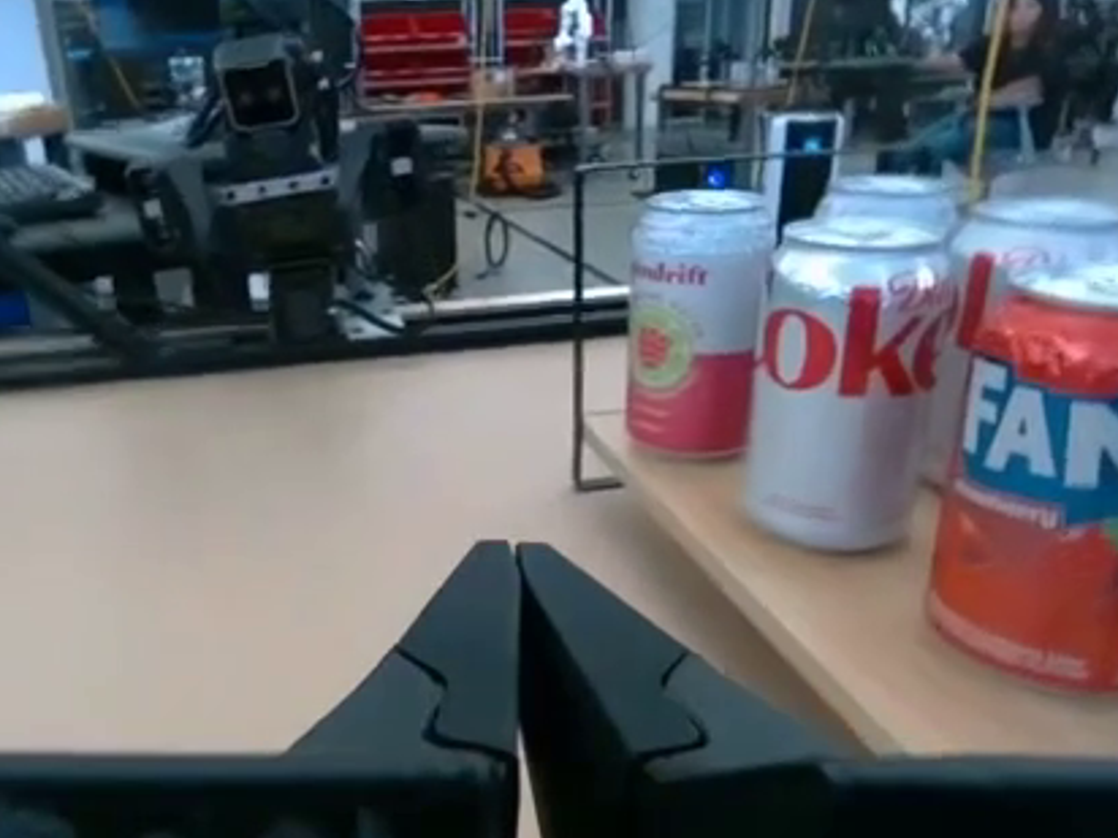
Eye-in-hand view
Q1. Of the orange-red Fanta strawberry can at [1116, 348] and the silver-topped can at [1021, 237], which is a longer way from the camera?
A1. the silver-topped can

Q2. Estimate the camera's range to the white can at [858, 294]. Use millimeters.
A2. about 302 mm

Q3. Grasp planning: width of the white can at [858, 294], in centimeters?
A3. about 6.0 cm

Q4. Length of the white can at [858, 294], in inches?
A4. about 4.9 in

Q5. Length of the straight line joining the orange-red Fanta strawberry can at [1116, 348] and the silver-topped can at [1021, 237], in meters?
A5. about 0.135 m

